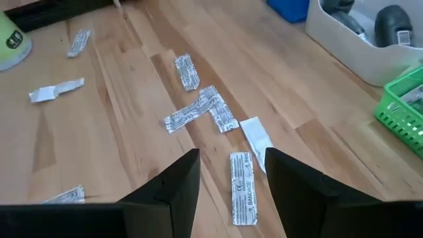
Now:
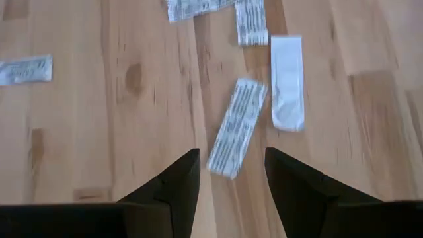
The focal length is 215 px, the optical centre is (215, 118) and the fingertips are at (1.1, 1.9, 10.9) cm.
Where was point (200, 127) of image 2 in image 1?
[217, 197]
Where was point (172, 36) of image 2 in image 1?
[174, 141]
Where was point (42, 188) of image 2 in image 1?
out of view
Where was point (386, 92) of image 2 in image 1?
[321, 131]
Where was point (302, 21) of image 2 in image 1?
[254, 108]
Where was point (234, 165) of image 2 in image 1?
[253, 214]
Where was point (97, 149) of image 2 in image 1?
out of view
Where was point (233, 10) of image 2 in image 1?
[209, 114]
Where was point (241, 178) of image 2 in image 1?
[262, 222]
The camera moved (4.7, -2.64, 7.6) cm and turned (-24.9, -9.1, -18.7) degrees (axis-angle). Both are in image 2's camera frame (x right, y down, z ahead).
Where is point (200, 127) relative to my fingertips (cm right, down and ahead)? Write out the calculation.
In image 1: (217, 197)
Lens distortion: small
Corrected for the turn = (217, 197) rotated by (24.9, 9.1, 18.7) degrees = (241, 104)
Disparity in x = 241 − 200 = 41 px
Pixels from centre = 241 − 215 = 26 px
Depth = (focal length × move right − pixels from centre × move ahead) ÷ disparity = (215 × 4.7 − 26 × 7.6) ÷ 41 = (1010.5 − 197.6) ÷ 41 = 812.9 ÷ 41 = 19.8 cm
Right of the camera = (x − centre x) × depth ÷ focal length = (200 − 215) × 19.8 ÷ 215 = -1.4 cm
Down from the camera = (y − centre y) × depth ÷ focal length = (127 − 118) × 19.8 ÷ 215 = 0.8 cm
From the fingertips = (right, down, depth) − fingertips = (-1.4, 0.8, 19.8) − (1.1, 1.9, 10.9) = (-2.5, -1.1, 8.9) cm
Would the fingertips close on that exact spot? no
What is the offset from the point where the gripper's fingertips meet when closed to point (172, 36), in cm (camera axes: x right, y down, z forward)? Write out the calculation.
In image 1: (174, 141)
Lens distortion: small
Corrected for the turn = (174, 141) rotated by (24.9, 9.1, 18.7) degrees = (218, 37)
Disparity in x = 218 − 172 = 46 px
Pixels from centre = 218 − 215 = 3 px
Depth = (focal length × move right − pixels from centre × move ahead) ÷ disparity = (215 × 4.7 − 3 × 7.6) ÷ 46 = (1010.5 − 22.8) ÷ 46 = 987.7 ÷ 46 = 21.5 cm
Right of the camera = (x − centre x) × depth ÷ focal length = (172 − 215) × 21.5 ÷ 215 = -4.3 cm
Down from the camera = (y − centre y) × depth ÷ focal length = (36 − 118) × 21.5 ÷ 215 = -8.2 cm
From the fingertips = (right, down, depth) − fingertips = (-4.3, -8.2, 21.5) − (1.1, 1.9, 10.9) = (-5.4, -10.1, 10.6) cm
Would the fingertips close on that exact spot? no
